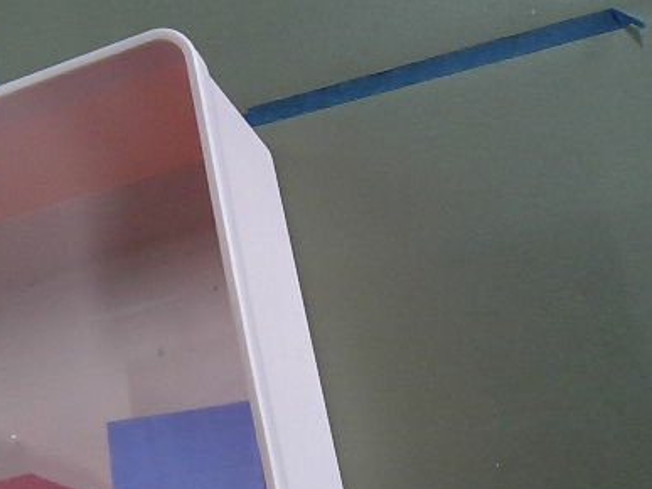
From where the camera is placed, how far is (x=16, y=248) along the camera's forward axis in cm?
39.1

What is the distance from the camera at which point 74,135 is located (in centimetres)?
32.4

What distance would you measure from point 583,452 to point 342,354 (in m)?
0.108

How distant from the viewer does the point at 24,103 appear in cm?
29.3

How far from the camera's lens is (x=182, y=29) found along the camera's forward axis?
0.390 m

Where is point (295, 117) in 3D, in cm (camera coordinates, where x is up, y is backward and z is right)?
(6.0, -36.7, -1.4)

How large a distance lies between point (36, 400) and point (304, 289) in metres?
0.144

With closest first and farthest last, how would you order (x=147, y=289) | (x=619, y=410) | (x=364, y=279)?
(x=619, y=410), (x=364, y=279), (x=147, y=289)

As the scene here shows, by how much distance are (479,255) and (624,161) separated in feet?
0.235

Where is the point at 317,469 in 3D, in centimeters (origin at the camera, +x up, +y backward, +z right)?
(-8.8, -30.0, -0.3)

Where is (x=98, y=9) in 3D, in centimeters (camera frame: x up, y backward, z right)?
(12.1, -40.5, -11.7)

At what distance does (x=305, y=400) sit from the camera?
31.0 cm

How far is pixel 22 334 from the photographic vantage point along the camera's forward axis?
1.258 ft

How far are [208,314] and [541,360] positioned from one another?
15.0 cm

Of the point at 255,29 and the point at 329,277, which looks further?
the point at 255,29

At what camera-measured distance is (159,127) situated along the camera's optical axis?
1.086ft

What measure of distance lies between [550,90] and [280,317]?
154mm

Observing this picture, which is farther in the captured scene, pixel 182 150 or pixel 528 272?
pixel 182 150

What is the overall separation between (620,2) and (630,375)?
0.522ft

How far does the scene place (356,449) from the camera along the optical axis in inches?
13.22

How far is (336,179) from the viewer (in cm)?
35.7

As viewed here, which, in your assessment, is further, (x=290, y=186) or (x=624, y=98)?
(x=290, y=186)

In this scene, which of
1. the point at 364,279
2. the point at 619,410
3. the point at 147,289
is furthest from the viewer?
the point at 147,289
